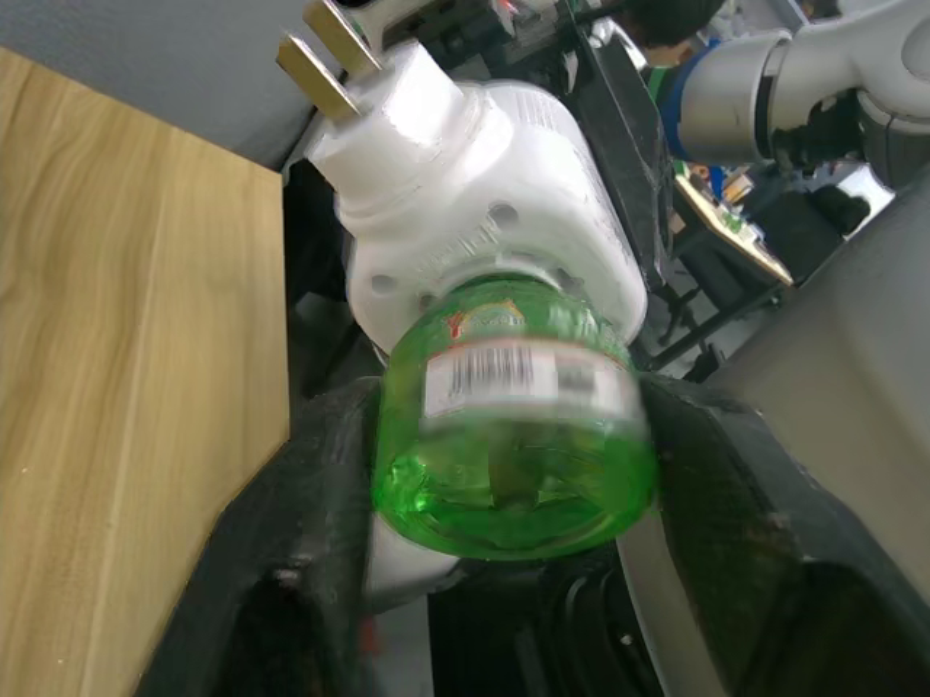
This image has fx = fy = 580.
Check whether the width of the green bottle at pixel x=515, y=453 is under 0.08 m.
1) Yes
2) No
Answer: 1
Of the green bottle at pixel x=515, y=453 and the metal prong at pixel x=366, y=64, which has the smaller depth?
1) the metal prong
2) the green bottle
Answer: 2
how far between the metal prong at pixel x=366, y=64 and the green bottle at pixel x=515, y=453
1) 0.146 m
2) 0.079 m
3) 0.042 m
Answer: 2
